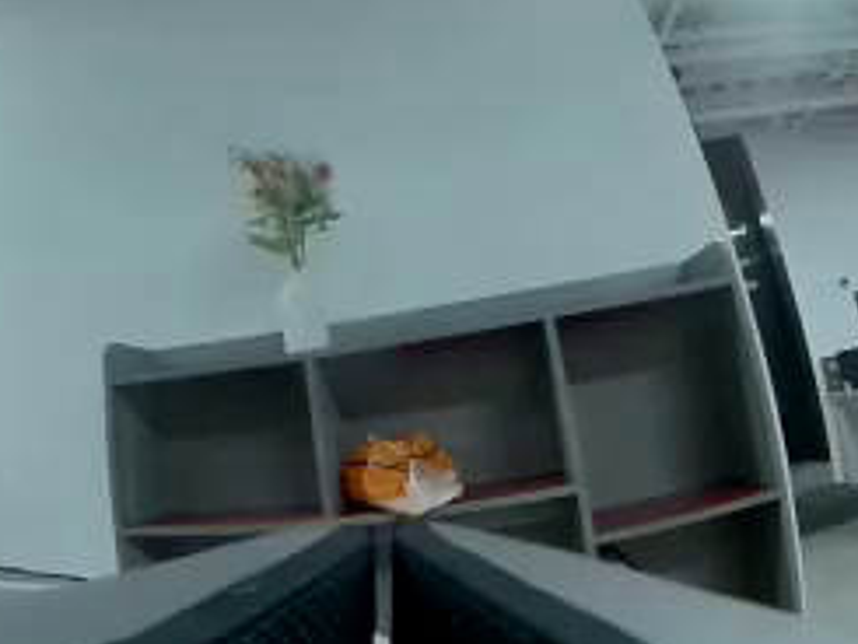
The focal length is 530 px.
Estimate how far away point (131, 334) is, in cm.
87.2
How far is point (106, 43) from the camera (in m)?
1.072
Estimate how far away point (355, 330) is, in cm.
80.2
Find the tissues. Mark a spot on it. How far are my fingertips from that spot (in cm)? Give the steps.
Where the fingertips would meet: pixel (359, 514), depth: about 10.7 cm
Tissues: pixel (397, 474), depth: about 61.8 cm
Forward = object depth - fingertip depth = 61.8 - 10.7 = 51.1 cm
Right of the fingertips: about 1.3 cm
Down from the fingertips: about 20.0 cm
Distance = sqrt(forward^2 + right^2 + down^2) = sqrt(51.1^2 + 1.3^2 + 20.0^2) = 54.9 cm
